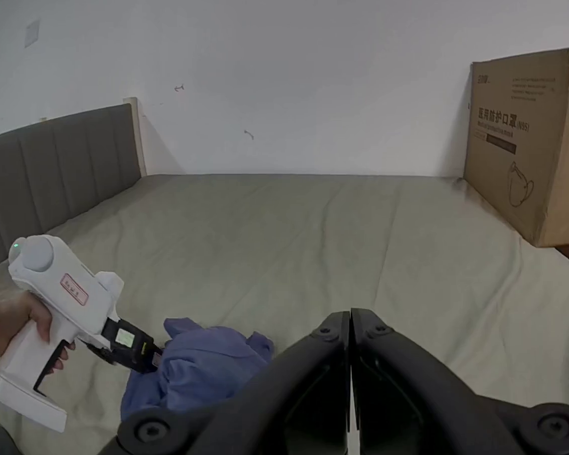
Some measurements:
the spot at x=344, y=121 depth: 104.7 cm
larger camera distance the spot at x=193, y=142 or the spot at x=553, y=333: the spot at x=193, y=142
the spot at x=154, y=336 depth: 42.5 cm
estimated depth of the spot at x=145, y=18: 101.7 cm
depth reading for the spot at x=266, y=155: 118.1 cm
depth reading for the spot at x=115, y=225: 81.0 cm
